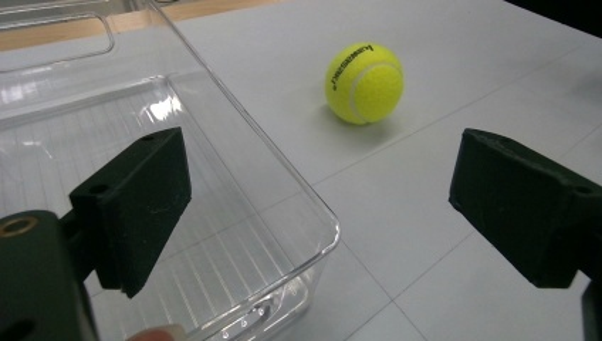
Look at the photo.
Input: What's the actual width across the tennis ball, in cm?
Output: 6.1 cm
